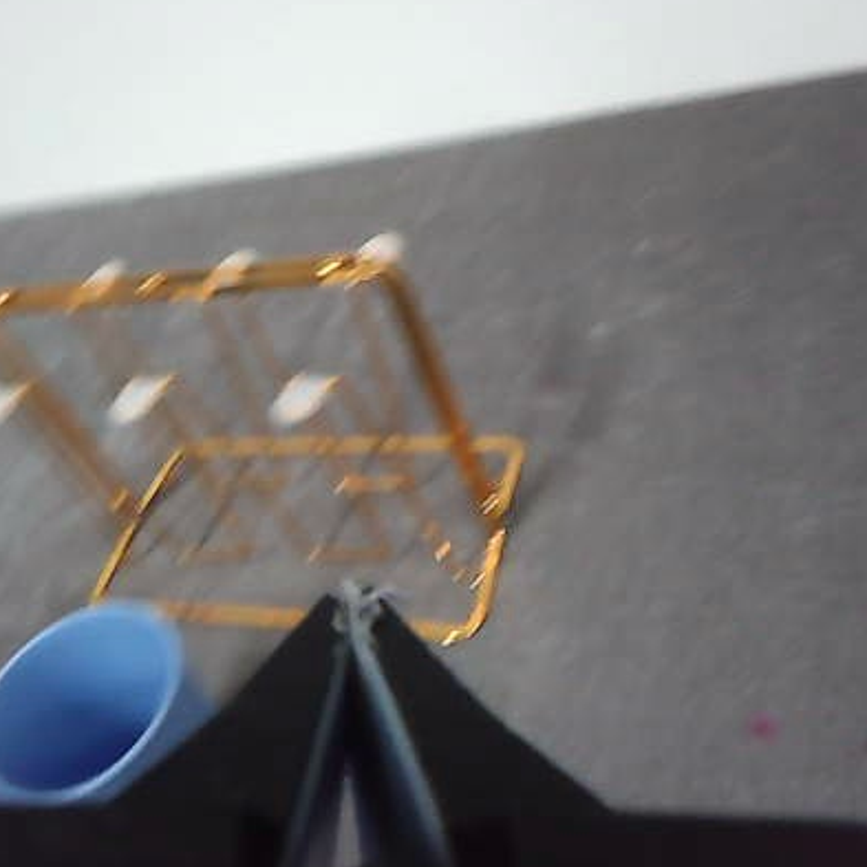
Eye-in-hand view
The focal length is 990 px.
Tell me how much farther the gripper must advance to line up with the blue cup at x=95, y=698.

9.1 inches.

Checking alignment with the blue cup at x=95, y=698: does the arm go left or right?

Left.

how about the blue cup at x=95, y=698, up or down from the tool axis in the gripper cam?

Down.

